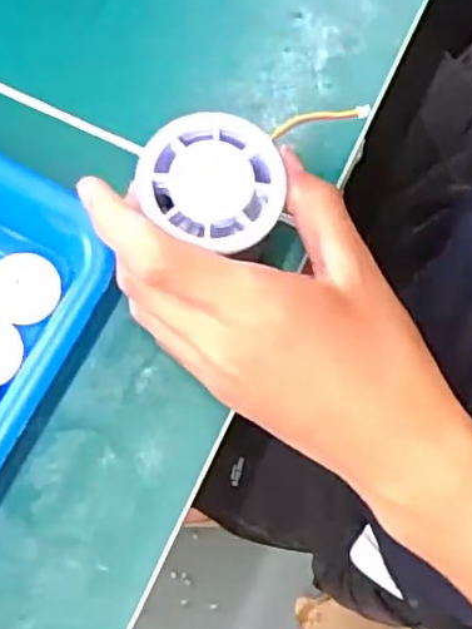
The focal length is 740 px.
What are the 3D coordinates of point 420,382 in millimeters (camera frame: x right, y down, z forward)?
(69, 26, 281)

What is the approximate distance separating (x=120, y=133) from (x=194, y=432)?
14.3cm

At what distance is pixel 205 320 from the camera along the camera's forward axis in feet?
0.890

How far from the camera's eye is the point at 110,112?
1.147 ft

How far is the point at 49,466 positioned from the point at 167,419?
54 millimetres

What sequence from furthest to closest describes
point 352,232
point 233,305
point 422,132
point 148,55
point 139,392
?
point 422,132 → point 148,55 → point 139,392 → point 352,232 → point 233,305

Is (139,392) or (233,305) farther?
(139,392)

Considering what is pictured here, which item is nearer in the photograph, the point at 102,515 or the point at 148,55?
the point at 102,515

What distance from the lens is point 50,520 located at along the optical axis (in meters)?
0.310

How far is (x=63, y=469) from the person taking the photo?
315mm

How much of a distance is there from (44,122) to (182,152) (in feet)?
0.307

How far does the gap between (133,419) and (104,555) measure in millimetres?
57

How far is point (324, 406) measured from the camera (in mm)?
273

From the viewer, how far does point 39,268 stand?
1.069ft

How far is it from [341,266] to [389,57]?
0.452ft

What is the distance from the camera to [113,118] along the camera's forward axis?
349 millimetres

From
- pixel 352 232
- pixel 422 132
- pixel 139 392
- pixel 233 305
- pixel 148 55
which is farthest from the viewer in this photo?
pixel 422 132

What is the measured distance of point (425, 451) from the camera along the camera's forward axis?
0.277 meters

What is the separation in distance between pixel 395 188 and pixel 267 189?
0.853 ft

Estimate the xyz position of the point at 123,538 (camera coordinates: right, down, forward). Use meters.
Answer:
(-0.047, 0.093, 0.307)

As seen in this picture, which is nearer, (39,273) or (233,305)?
(233,305)

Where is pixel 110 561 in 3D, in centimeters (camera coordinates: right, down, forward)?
(-5.2, 10.2, 30.5)

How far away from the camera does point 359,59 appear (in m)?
0.362
